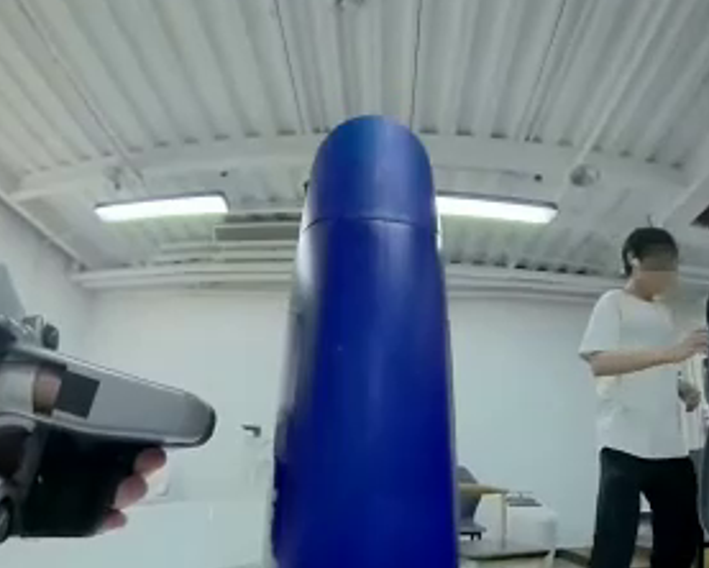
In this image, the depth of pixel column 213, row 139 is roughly 2.71 m.
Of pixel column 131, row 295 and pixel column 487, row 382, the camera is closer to pixel column 487, row 382.
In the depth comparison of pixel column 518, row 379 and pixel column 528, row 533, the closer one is pixel column 528, row 533.
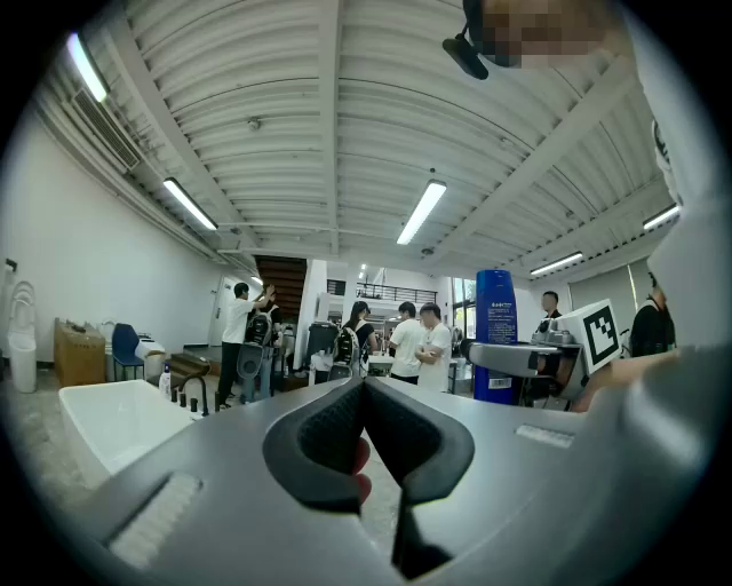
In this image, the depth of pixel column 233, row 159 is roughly 1.38 m.
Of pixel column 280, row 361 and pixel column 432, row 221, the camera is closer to pixel column 432, row 221.
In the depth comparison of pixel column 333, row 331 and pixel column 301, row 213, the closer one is pixel column 301, row 213.
